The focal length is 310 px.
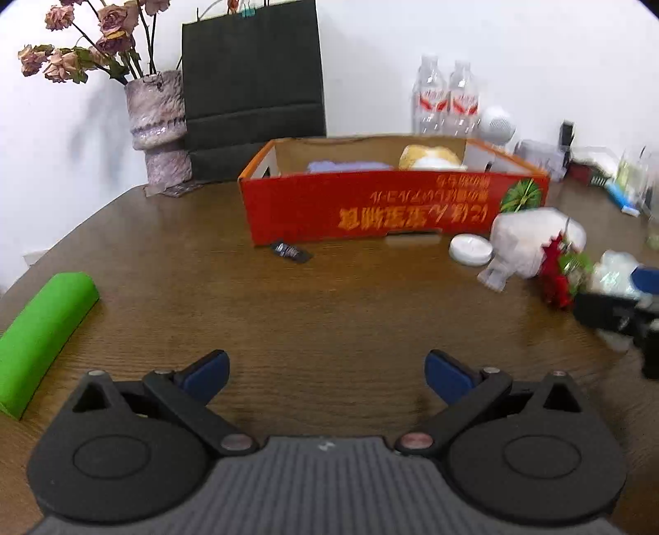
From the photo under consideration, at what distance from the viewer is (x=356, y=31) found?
45.2 centimetres

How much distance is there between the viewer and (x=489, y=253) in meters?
0.247

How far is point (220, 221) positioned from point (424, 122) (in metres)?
0.417

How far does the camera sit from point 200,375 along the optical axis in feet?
0.354

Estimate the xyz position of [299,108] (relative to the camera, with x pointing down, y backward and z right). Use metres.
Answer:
(-0.277, -0.449, -0.049)

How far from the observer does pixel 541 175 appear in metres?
0.256

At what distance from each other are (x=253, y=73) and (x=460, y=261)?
0.435m

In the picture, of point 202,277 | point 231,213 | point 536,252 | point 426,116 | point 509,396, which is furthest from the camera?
point 426,116

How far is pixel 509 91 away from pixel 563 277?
21.80 inches

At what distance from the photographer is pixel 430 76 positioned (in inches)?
18.32

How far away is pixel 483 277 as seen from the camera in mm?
232

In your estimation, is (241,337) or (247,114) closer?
(241,337)

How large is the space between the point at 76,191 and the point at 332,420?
93.1 centimetres

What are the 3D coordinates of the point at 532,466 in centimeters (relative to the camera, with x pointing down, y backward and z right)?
(3.8, -4.3, 4.0)

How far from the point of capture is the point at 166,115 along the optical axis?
1.476ft

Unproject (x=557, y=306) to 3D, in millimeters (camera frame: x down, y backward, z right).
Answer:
(23, -195, 181)

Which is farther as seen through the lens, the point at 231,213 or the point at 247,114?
the point at 247,114

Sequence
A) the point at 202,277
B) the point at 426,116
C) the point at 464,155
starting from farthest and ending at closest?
the point at 426,116, the point at 464,155, the point at 202,277

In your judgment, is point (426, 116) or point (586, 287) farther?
point (426, 116)

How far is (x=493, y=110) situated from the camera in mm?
479

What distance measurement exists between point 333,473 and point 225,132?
543mm

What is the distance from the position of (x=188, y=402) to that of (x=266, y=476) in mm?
37

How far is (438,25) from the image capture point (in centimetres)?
42.8
